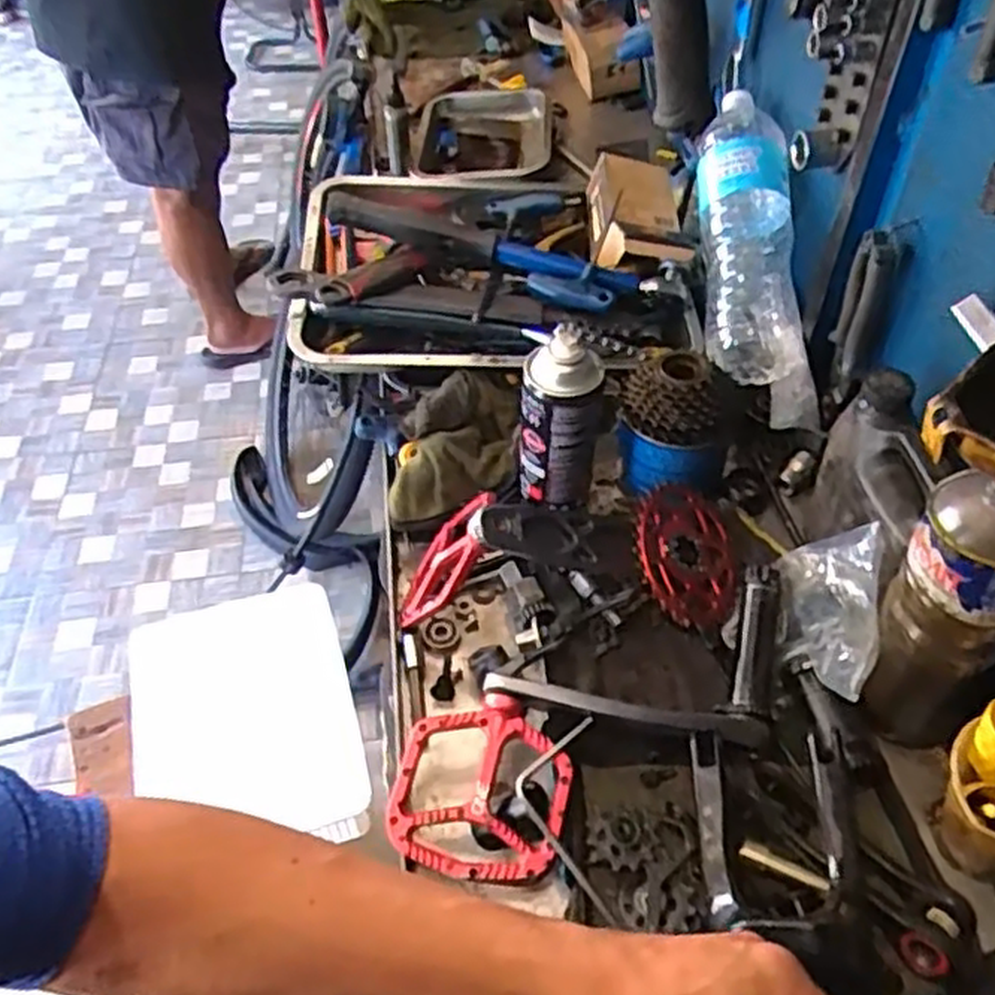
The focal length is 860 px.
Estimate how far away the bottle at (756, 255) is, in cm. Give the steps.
Edge pixels: (733, 91), (758, 386)
True span ≈ 29.1 cm
Span in pixels = √((758 − 733)² + (386 − 91)²) = 296 px
Distance = focal length × true span ÷ span in pixels = 860 × 29.1 ÷ 296 = 84.5 cm
